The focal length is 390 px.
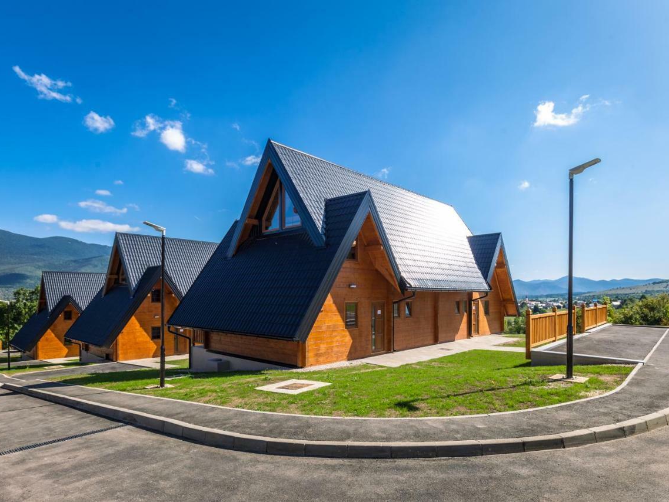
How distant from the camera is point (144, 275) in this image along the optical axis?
2969cm

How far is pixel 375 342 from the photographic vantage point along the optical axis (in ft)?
58.7

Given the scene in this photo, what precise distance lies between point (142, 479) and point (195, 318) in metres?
13.7

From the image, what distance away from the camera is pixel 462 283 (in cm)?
2187

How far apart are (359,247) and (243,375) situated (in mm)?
7307

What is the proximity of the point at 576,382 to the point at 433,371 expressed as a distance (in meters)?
3.95

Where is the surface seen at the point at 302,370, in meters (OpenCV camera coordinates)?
(-1.14, 4.21, 13.88)

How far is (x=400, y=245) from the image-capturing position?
65.7ft

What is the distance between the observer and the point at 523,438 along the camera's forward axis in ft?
21.0

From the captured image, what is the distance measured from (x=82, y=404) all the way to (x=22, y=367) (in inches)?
984

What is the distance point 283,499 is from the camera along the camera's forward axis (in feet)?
16.6

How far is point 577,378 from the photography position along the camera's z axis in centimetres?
1034

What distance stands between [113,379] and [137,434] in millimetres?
9448

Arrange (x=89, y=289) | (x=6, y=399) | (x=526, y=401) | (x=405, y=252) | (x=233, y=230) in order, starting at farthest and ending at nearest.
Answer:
(x=89, y=289), (x=233, y=230), (x=405, y=252), (x=6, y=399), (x=526, y=401)

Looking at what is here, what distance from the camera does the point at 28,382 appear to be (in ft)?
55.6

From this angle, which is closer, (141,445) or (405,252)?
(141,445)

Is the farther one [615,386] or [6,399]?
[6,399]

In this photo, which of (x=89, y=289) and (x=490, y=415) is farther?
(x=89, y=289)

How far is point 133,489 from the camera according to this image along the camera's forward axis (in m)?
5.50

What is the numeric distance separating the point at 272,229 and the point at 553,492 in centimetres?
1642

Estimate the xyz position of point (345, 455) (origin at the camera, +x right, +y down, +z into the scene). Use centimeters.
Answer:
(18, 329, 635)

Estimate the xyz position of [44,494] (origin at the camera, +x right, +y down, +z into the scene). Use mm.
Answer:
(-4011, 3370, 5458)

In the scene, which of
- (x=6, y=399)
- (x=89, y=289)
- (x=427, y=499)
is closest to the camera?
(x=427, y=499)
